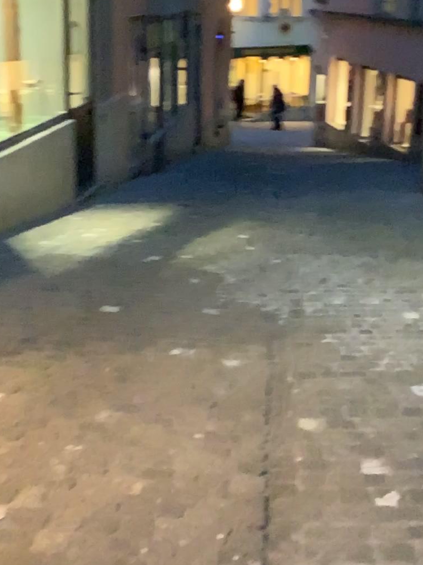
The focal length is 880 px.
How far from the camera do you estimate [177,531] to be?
250cm

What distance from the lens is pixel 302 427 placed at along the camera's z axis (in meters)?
3.27

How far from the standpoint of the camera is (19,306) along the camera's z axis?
469cm

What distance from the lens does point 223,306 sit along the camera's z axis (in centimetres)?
491

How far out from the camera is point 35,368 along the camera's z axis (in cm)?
375

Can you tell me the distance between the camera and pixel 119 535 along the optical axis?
247 centimetres

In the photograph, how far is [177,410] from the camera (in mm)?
3372

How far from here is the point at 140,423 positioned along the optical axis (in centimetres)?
323

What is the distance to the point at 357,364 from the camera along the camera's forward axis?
3.96 metres
